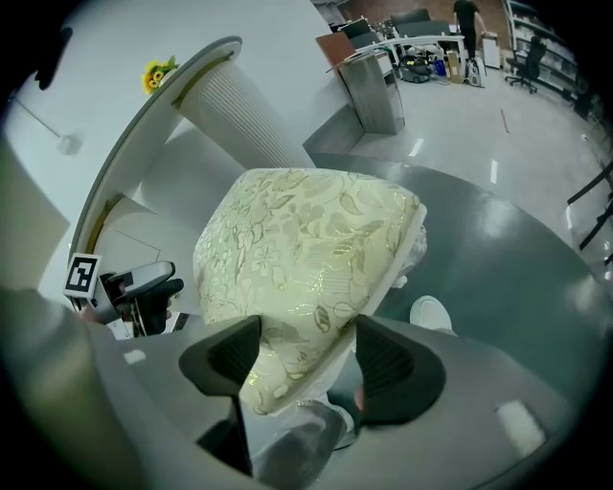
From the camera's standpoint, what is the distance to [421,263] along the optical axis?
0.391 meters

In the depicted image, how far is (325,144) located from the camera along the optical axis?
3.488 ft

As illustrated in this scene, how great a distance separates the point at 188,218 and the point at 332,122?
4.403 feet

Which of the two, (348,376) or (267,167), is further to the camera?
(267,167)

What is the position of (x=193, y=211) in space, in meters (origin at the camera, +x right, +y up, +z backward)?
(-0.703, 0.211, -0.749)

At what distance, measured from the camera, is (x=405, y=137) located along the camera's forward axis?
3.078ft

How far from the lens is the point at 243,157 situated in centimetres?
52.1

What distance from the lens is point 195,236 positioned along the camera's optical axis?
0.822 m

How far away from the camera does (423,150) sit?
32.02 inches

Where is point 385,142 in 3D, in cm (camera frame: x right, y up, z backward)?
(69.9, 91.7, -102.9)

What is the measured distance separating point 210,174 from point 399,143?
1.461 meters

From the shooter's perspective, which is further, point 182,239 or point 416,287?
point 182,239

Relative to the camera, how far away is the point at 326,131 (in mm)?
1017

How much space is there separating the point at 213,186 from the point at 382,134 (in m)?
1.508

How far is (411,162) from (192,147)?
1431mm

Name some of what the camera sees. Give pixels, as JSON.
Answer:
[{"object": "steel cabinet", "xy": [374, 90]}]

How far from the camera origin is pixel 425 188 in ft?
1.497

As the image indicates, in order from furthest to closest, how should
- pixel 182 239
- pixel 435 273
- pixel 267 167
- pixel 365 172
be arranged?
pixel 182 239, pixel 365 172, pixel 267 167, pixel 435 273
